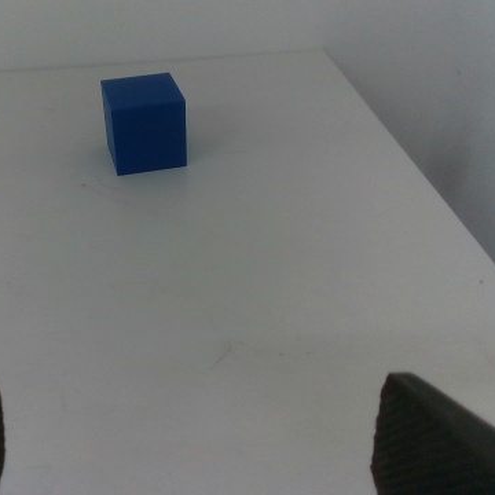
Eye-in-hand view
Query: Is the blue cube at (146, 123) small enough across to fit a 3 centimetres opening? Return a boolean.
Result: false
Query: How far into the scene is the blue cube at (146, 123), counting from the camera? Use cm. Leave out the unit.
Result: 42.5
